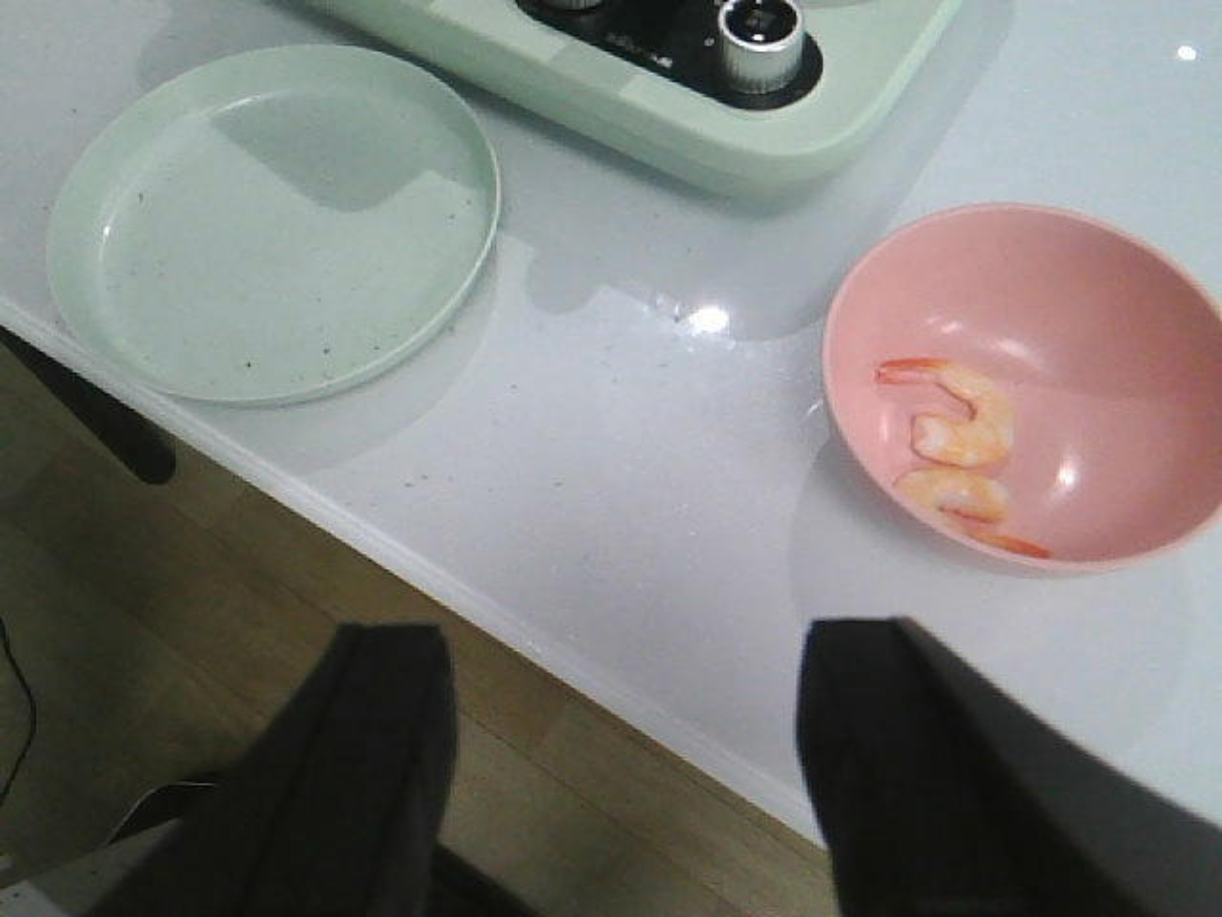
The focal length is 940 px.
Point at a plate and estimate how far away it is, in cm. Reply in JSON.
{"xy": [277, 224], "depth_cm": 40.8}
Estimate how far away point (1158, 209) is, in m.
0.41
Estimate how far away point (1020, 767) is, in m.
0.08
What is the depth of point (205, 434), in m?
0.37
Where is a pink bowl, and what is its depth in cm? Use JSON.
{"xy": [1100, 339], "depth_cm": 34.1}
